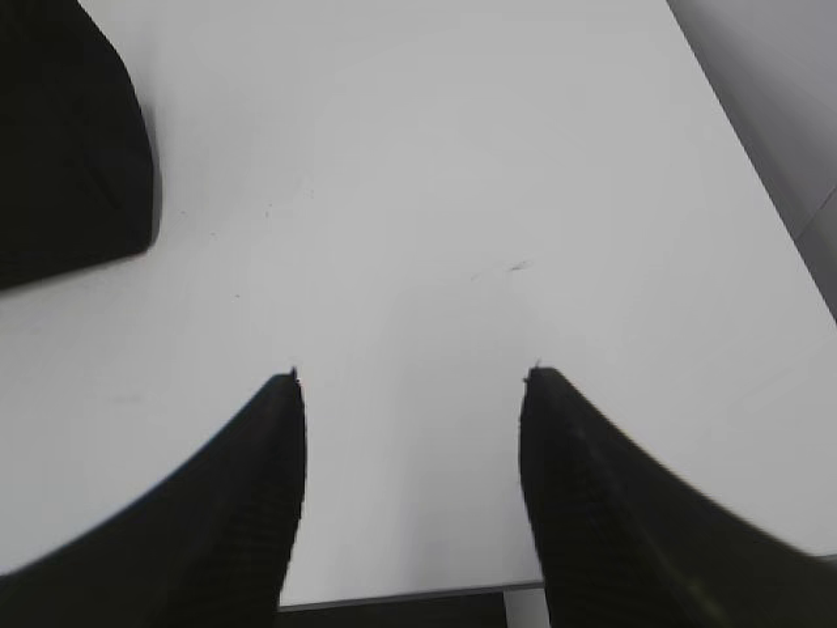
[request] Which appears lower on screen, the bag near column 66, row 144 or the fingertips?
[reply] The fingertips.
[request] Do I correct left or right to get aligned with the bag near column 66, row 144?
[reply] left
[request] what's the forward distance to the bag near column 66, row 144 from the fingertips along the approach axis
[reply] Roughly 0.235 metres.
